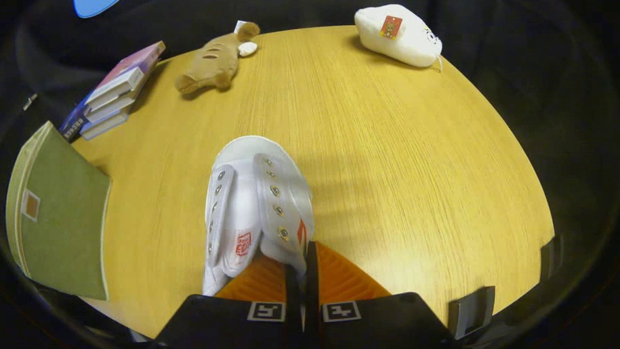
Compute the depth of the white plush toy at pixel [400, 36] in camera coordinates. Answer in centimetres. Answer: 27.6
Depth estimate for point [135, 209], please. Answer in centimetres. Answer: 25.2
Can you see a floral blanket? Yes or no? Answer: no
